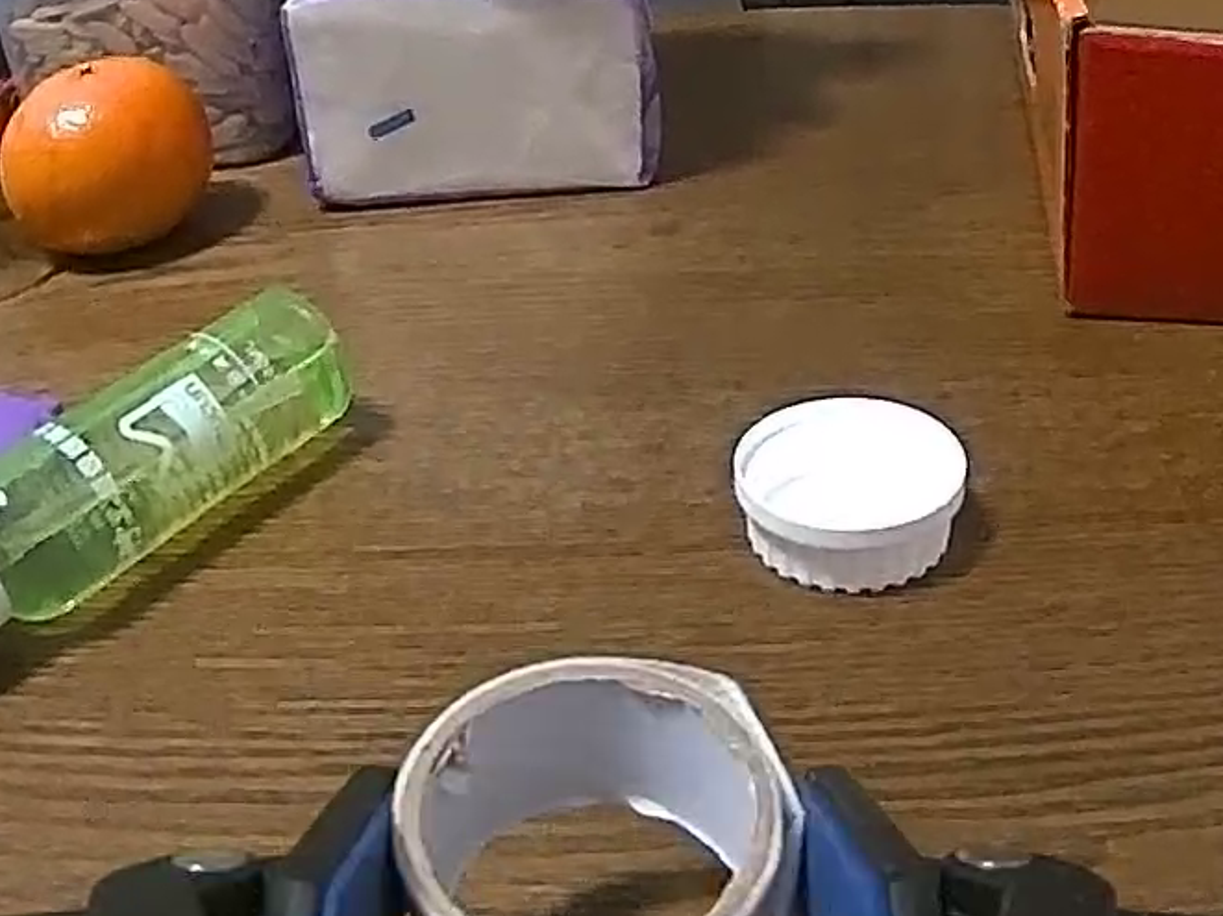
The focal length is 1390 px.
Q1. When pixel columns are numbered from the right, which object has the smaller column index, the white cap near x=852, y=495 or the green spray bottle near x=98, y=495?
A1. the white cap

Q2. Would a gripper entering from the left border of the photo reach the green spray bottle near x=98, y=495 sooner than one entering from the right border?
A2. yes

